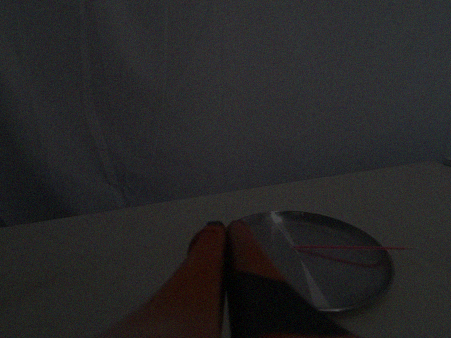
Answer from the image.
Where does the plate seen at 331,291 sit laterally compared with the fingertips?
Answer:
0.139m right.
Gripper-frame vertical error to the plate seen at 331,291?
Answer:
0.260m down.
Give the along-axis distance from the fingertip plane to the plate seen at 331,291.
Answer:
0.266m.
